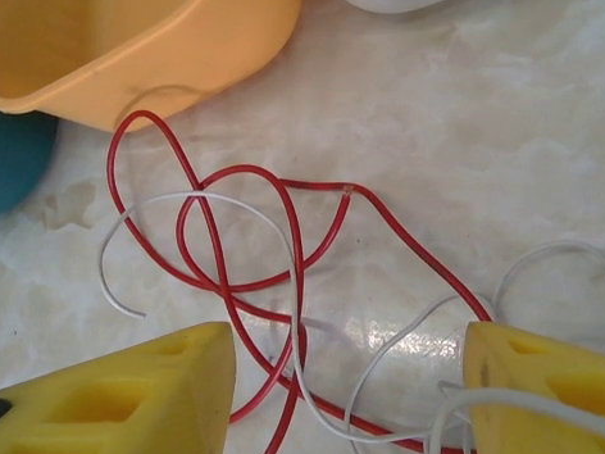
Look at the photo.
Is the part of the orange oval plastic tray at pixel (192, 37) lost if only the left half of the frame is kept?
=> no
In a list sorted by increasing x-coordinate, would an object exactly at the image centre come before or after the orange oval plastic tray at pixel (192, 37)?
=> after
